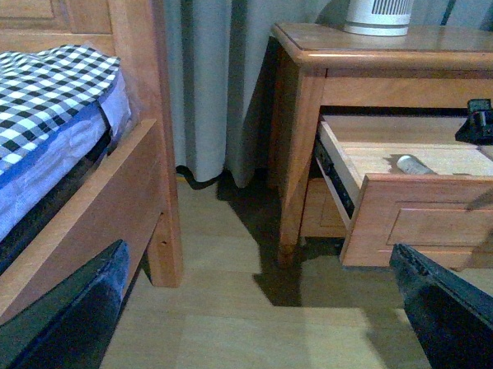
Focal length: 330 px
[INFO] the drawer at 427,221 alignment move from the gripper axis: 0.187 m to the right and 0.122 m down
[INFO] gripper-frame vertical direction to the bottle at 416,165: down
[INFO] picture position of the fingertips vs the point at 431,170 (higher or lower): lower
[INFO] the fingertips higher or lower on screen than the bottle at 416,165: lower
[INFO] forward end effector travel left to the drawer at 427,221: 0.182 m
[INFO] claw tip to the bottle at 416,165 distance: 0.424 m
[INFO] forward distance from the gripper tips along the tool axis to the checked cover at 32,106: 0.211 m
